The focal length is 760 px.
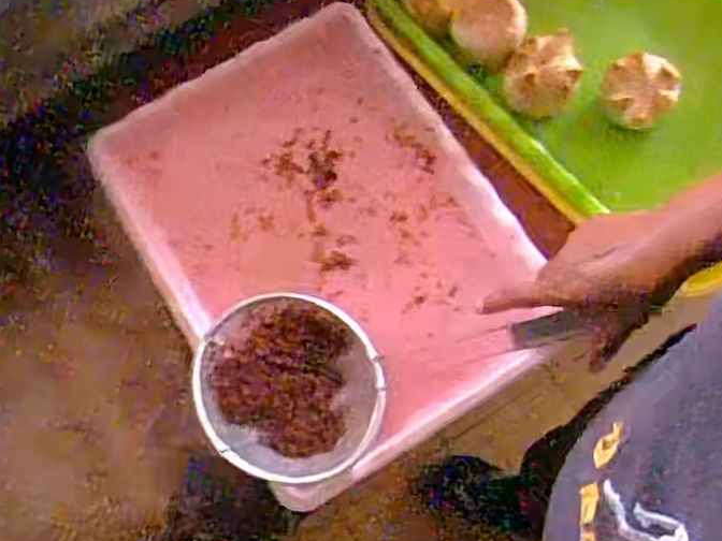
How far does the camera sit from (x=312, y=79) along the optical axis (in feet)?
2.246

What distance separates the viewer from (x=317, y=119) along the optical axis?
2.229ft

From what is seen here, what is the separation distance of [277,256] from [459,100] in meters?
0.207

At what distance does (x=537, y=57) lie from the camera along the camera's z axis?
62.8 centimetres

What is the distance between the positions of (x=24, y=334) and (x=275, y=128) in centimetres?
27.9

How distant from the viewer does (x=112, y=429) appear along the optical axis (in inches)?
24.88

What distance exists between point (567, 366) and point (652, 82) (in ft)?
0.814

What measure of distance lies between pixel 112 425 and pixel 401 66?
39.9cm

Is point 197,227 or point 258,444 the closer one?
point 258,444

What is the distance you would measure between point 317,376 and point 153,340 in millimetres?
148

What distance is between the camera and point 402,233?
0.652 m

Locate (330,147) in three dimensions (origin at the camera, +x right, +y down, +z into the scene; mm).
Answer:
(-27, -110, 677)

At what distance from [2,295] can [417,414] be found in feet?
1.163

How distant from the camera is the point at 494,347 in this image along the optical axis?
60.0 cm

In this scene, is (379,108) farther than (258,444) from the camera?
Yes

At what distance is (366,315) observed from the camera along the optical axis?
63.0cm

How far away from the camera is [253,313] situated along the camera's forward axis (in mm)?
604

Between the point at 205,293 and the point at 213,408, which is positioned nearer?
the point at 213,408

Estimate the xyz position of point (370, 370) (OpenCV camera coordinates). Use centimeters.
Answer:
(0.7, 8.1, 60.9)

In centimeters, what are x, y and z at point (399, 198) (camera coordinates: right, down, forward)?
(3.3, -6.3, 66.0)

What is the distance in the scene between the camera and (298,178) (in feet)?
2.210
